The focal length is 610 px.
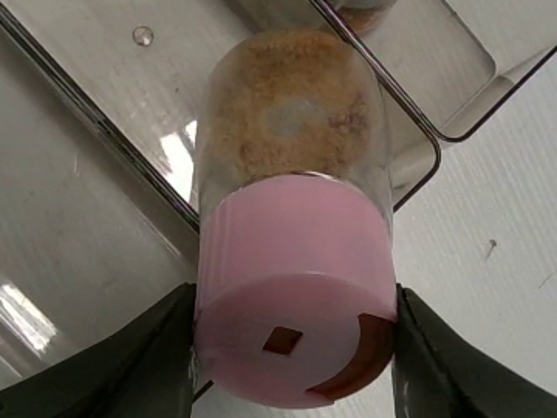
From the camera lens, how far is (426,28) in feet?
0.903

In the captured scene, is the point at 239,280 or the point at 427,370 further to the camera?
the point at 239,280

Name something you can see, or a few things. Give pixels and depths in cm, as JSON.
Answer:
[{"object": "tan-filled jar", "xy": [293, 163], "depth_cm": 14.5}]

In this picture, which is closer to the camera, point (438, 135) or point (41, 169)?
point (438, 135)

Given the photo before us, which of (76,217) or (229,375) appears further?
(76,217)

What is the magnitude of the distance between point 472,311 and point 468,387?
0.194 m

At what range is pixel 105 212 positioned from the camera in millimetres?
245

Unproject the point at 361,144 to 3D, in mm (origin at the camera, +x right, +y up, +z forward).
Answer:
(22, 17, 158)

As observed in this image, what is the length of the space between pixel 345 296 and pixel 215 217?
0.038 metres

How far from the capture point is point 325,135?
152 millimetres

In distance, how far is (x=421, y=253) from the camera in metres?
0.265

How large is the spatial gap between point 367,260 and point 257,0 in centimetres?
15.1

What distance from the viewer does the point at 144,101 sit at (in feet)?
0.827

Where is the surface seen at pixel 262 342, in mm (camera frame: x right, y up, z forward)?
(-3, -28, 128)

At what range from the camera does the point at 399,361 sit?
12.1cm

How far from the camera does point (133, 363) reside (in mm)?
96

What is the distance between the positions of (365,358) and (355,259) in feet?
0.076

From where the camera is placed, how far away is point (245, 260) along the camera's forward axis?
0.408ft
